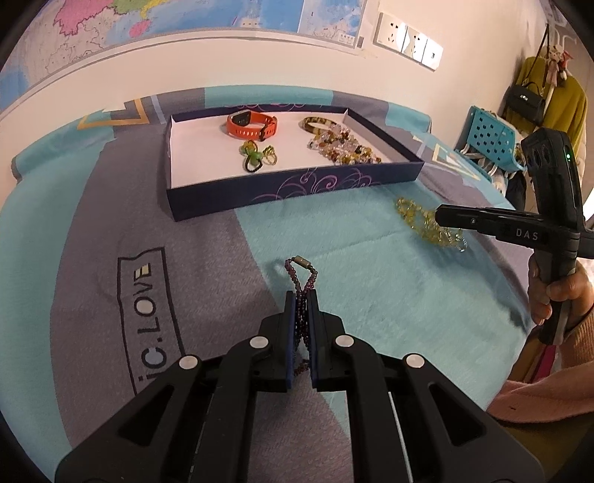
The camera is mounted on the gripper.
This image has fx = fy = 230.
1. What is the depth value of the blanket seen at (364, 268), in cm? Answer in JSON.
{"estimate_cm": 16.6}
